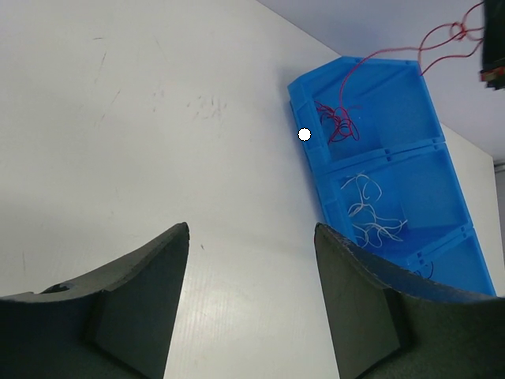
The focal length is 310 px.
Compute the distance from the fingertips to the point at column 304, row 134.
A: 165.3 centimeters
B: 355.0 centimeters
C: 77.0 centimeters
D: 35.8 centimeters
D
